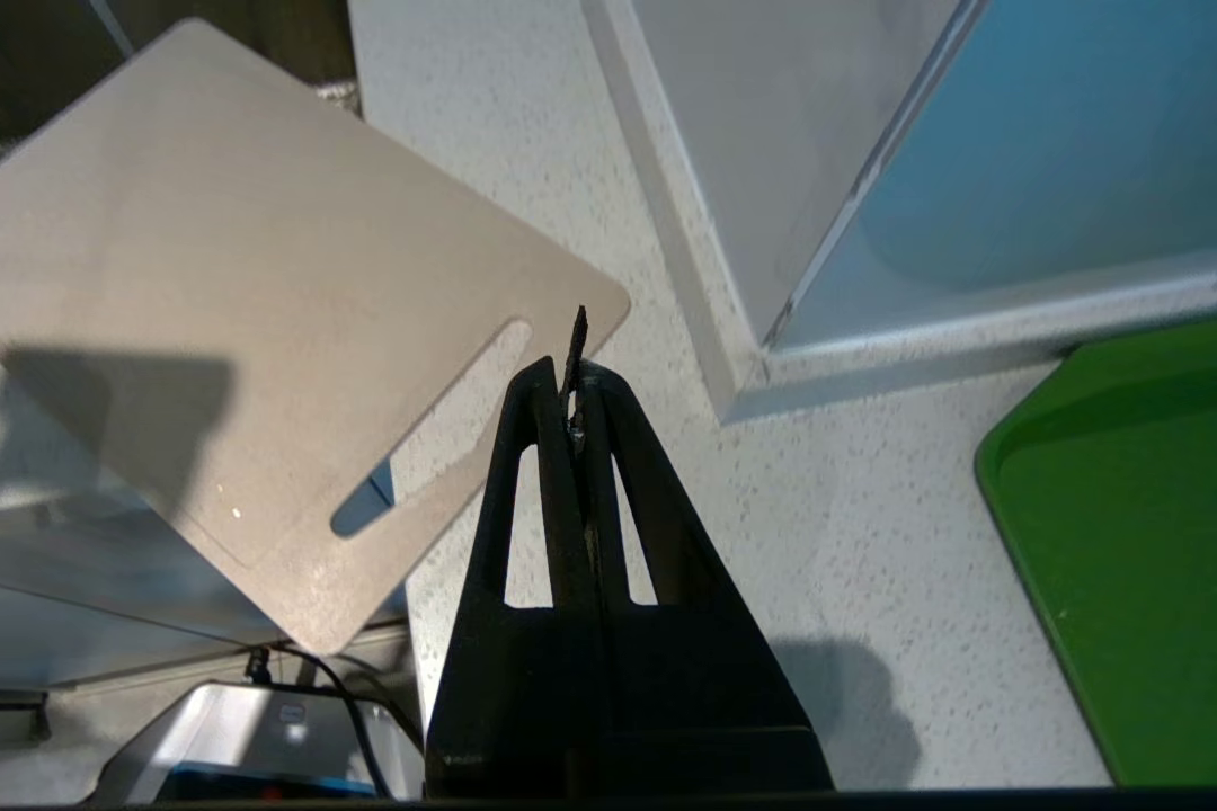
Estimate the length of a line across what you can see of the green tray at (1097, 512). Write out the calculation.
True size ≈ 18.9 cm
Endpoints: (1097, 341), (1097, 746)
Apparent size = 746 - 341 = 405 px
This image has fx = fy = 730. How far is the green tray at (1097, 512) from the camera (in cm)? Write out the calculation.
Depth = focal length × true size / apparent size = 730 × 18.9 / 405 = 34.1 cm
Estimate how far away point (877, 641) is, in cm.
34.0
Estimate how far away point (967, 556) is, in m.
0.353
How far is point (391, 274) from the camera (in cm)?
43.3
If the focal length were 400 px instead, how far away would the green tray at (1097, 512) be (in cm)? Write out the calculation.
Depth = focal length × true size / apparent size = 400 × 18.9 / 405 = 18.7 cm
